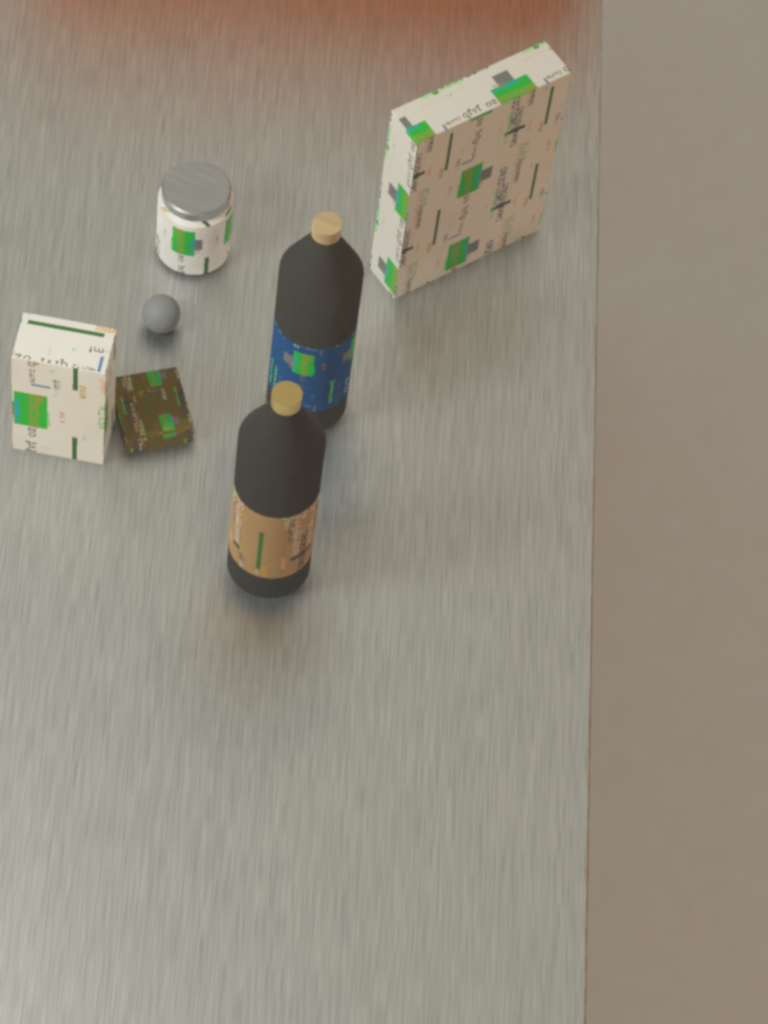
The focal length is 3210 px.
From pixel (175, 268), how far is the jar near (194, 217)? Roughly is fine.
Around 0.1 m

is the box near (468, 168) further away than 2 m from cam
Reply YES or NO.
YES

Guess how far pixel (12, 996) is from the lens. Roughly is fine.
Around 3.1 m

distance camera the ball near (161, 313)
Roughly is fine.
Around 3.5 m

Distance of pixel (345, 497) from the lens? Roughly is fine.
Around 3.4 m

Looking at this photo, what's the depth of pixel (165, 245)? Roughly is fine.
Around 3.5 m

